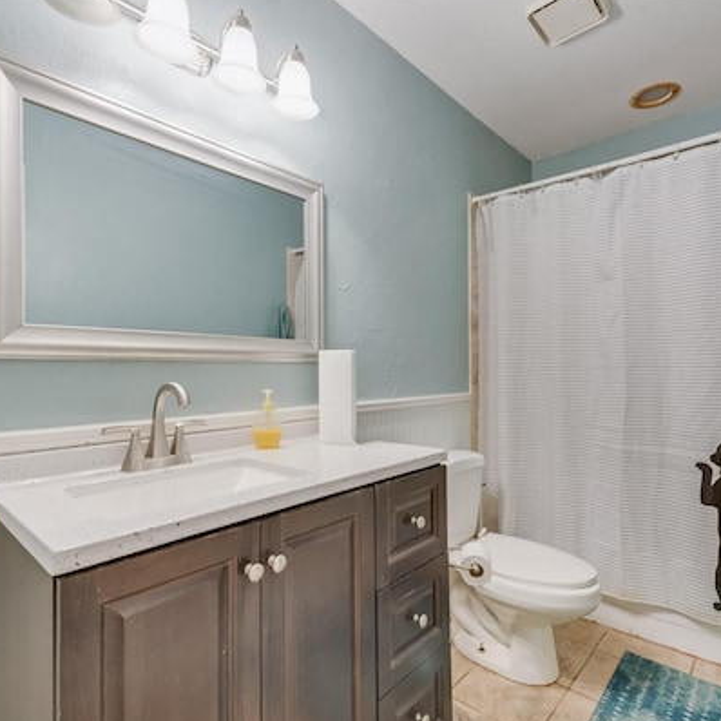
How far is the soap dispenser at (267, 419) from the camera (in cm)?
127.7
